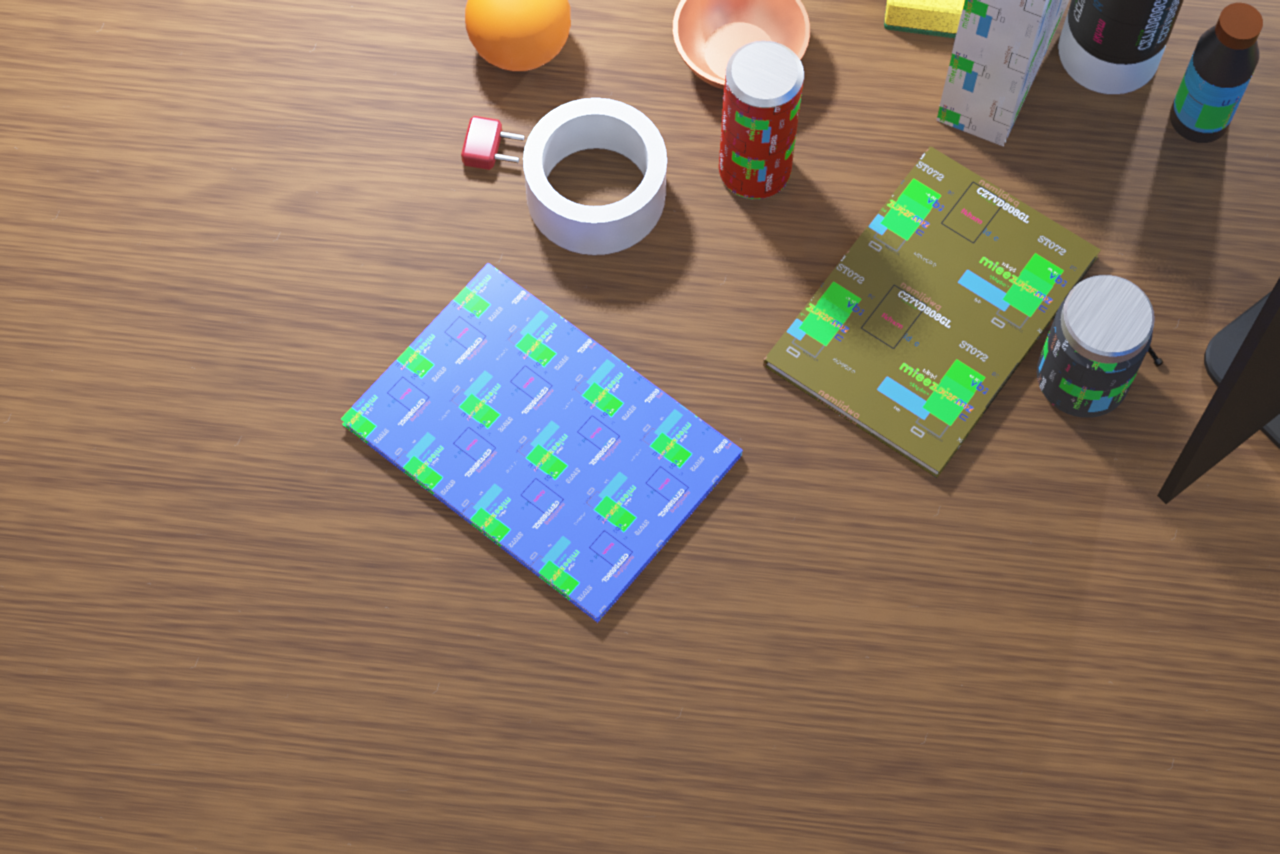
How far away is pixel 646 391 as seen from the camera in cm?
160.2

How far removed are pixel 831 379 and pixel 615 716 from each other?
11.11 inches

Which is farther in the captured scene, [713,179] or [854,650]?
[713,179]

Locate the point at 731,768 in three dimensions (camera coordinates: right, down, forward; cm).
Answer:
(6.0, 22.2, 150.4)

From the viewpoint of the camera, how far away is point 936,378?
1.606m

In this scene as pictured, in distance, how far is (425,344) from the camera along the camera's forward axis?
1.615m

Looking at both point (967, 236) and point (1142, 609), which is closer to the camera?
point (1142, 609)

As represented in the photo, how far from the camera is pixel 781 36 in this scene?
1721 mm

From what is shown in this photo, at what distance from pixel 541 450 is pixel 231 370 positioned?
0.749ft

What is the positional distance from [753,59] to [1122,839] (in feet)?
1.873

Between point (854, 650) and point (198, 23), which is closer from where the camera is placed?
point (854, 650)

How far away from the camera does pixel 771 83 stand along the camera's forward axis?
1558 millimetres

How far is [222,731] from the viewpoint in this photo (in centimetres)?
151.2

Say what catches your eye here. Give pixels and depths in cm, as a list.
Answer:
- jar (1095, 346): 151.7 cm

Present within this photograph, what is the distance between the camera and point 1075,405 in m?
1.586

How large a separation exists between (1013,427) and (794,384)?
155 mm

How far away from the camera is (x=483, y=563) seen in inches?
61.44

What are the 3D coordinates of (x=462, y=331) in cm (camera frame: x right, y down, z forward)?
(-12.4, -6.7, 162.0)
